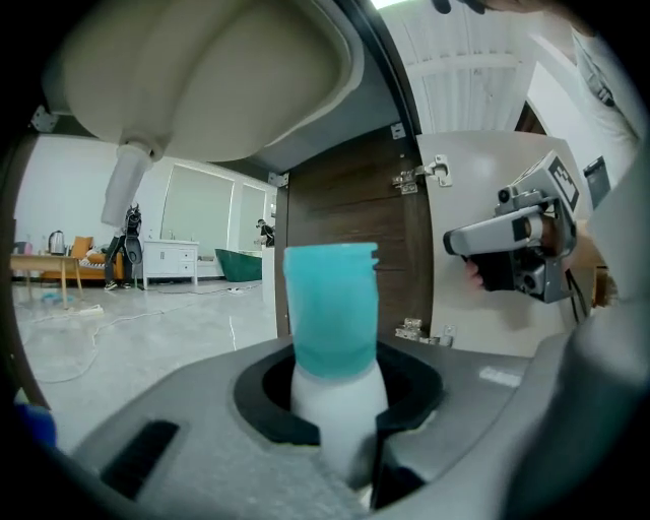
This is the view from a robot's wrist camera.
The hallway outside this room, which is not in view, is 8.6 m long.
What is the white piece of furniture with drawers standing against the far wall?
A chest of drawers

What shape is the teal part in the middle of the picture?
It is roughly cylindrical.

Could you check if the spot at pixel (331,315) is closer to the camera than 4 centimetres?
No

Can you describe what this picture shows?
A fisheye view from inside a dark wooden cabinet with an open door shows a teal and white object in front, a handheld device at the right, and a bright room with furniture beyond.

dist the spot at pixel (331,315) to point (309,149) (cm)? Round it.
Around 47 centimetres

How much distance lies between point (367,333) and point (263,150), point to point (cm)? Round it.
Around 51 centimetres

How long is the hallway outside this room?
8.6 m

